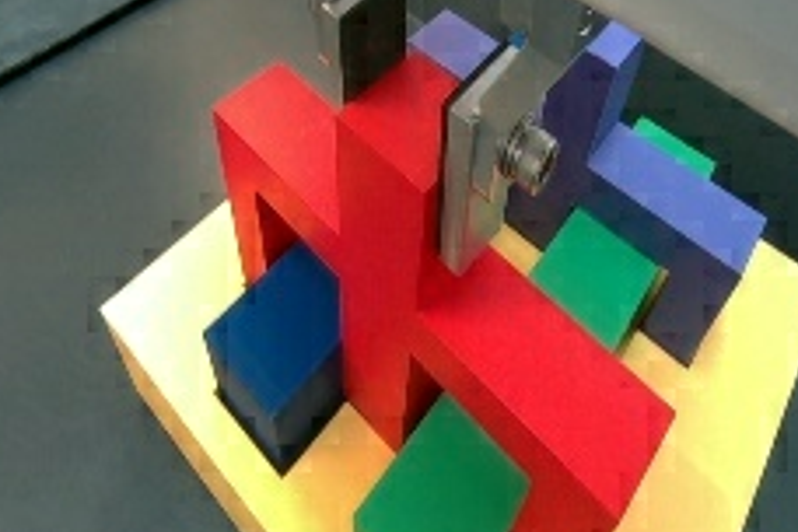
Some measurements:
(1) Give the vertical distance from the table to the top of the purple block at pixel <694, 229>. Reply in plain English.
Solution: Measured up from the table, the highest point of the purple block at pixel <694, 229> is at 4 inches.
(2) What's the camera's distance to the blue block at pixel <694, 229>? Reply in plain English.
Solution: The camera is separated from the blue block at pixel <694, 229> by 8 inches.
